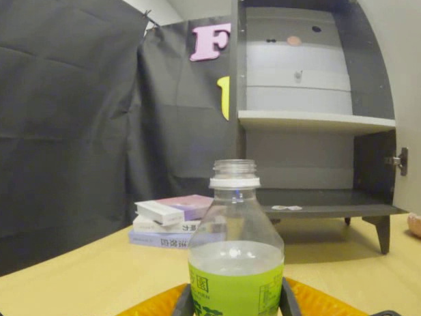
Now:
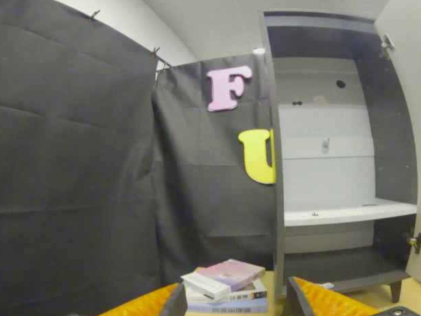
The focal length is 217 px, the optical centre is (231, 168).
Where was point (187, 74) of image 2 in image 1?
[175, 31]
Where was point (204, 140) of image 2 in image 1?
[183, 85]
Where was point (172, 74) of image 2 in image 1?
[160, 31]
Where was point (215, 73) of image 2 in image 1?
[200, 29]
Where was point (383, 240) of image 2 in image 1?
[364, 181]
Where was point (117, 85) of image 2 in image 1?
[105, 36]
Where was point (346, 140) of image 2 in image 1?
[320, 74]
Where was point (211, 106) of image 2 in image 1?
[193, 57]
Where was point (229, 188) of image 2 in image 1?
[203, 127]
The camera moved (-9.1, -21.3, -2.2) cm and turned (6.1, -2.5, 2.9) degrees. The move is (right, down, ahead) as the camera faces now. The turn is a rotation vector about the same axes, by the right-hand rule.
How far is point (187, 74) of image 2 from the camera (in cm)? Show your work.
Same point in image 1: (175, 31)
Lens distortion: too large to triangulate
Depth by eye ≈ 138.9 cm
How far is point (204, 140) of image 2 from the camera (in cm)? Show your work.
Same point in image 1: (183, 85)
Lens distortion: too large to triangulate
Depth by eye ≈ 123.3 cm
